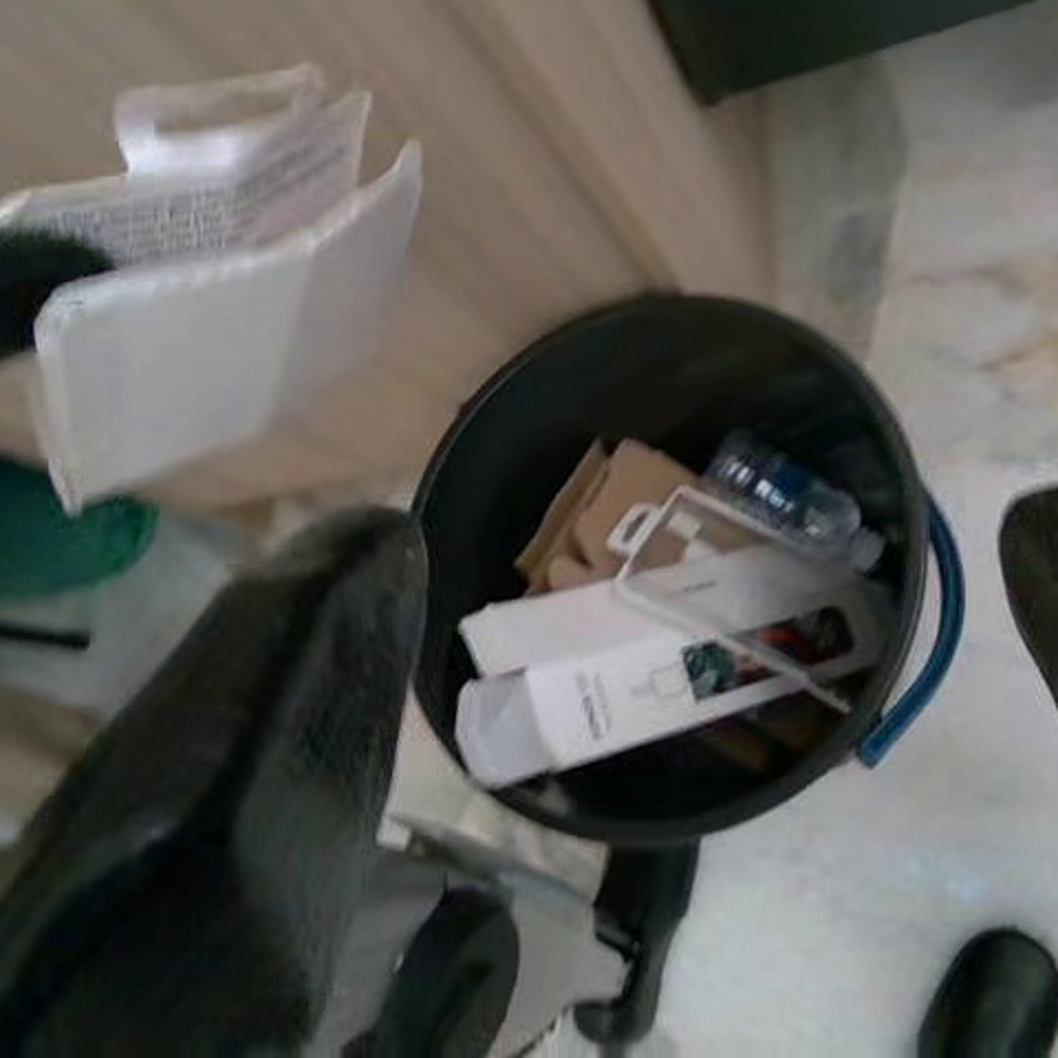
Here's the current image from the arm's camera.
Question: What would the small bottle measure tip to tip, in cm?
Answer: 12.6cm

Question: What is the depth value of the small bottle, in cm?
Answer: 58.9cm

Question: How wide does the small bottle measure, in cm?
Answer: 4.4cm

